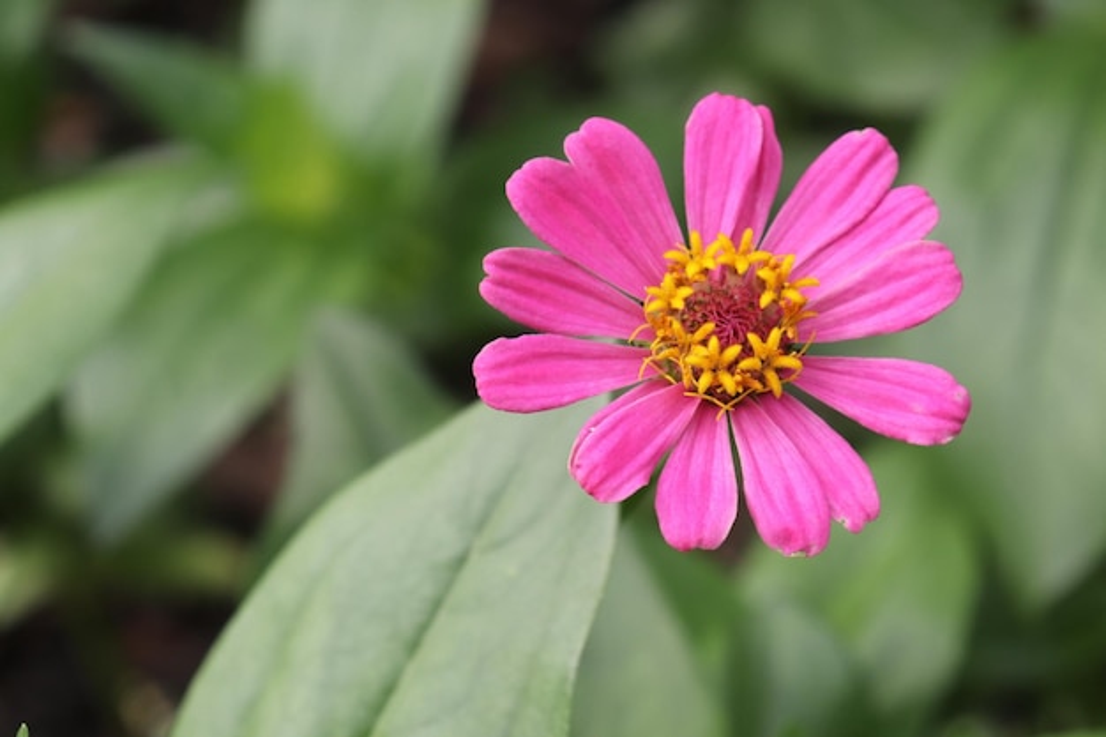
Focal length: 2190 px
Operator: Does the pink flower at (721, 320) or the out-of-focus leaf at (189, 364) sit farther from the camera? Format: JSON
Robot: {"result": "out-of-focus leaf"}
